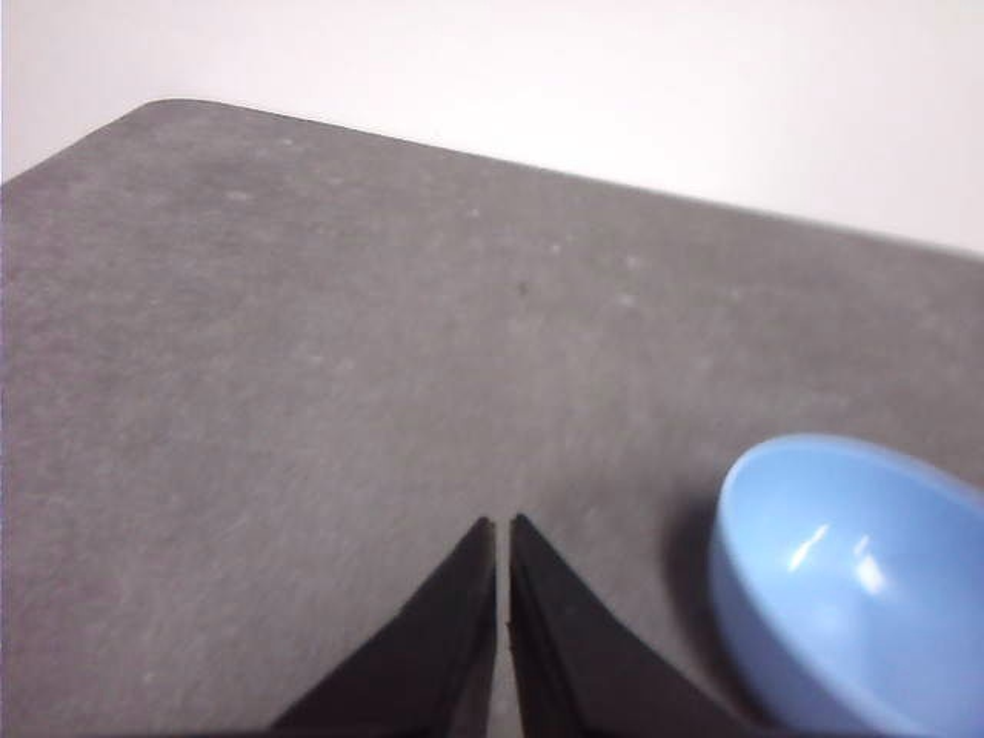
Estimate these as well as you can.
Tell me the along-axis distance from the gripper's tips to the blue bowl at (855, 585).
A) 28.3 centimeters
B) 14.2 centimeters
B)
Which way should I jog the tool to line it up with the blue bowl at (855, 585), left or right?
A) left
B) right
B)
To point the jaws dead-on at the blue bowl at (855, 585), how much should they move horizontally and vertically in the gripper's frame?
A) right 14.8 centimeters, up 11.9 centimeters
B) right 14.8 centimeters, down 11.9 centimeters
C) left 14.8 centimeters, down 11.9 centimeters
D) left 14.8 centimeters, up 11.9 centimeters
B)
